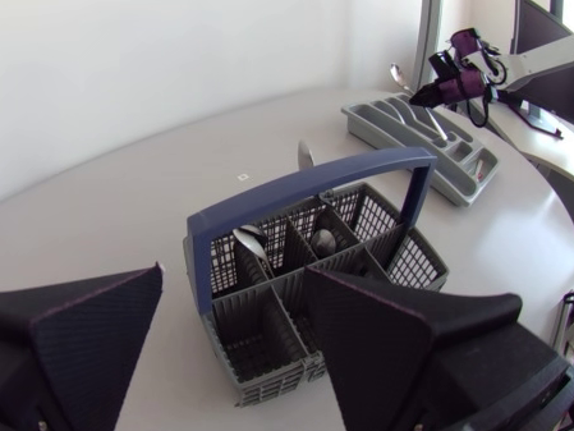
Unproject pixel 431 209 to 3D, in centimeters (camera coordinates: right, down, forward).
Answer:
(26.9, -0.8, 49.0)

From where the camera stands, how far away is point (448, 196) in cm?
50.5

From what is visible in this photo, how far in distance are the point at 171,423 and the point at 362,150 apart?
23.41 inches

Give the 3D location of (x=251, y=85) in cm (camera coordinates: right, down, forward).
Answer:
(-8.8, -35.7, 73.5)

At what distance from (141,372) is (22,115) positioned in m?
0.55

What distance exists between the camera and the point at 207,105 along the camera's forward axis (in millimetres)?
685

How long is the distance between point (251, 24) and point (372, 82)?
2.103ft

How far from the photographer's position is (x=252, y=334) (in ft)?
0.98

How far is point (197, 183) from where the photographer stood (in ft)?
1.64

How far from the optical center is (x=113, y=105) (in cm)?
52.0

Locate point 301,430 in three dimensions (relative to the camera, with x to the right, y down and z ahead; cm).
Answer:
(2.6, 22.0, 23.9)

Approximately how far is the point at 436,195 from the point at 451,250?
0.14 m

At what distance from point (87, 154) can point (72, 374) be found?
26.18 inches

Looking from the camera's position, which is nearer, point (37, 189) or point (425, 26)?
point (37, 189)

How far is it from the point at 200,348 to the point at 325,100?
73.7 cm

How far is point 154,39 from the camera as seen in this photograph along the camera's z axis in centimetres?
49.4

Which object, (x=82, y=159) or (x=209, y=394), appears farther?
(x=82, y=159)

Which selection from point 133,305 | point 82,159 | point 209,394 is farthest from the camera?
point 82,159

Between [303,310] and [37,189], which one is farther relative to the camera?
[37,189]

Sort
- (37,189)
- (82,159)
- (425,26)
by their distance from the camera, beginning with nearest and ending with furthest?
(37,189)
(82,159)
(425,26)

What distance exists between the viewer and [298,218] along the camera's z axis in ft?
1.03

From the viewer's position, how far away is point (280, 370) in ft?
0.60

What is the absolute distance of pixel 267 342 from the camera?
0.28 m
